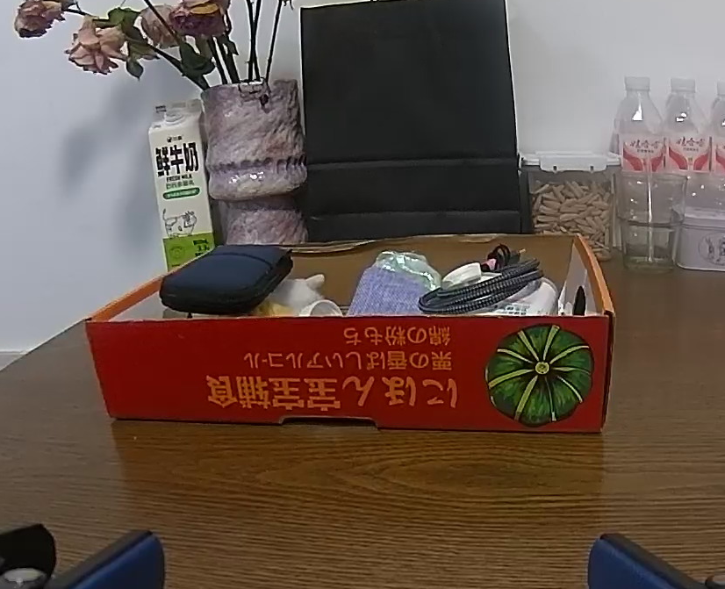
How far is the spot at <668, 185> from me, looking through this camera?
736mm.
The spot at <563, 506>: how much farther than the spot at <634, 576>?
193mm.
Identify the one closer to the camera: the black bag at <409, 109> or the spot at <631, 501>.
The spot at <631, 501>.
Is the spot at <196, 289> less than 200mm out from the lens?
No.
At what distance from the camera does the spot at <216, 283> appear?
438mm.
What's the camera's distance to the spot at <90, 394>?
491mm.
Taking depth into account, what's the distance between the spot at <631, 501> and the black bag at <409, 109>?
580mm.
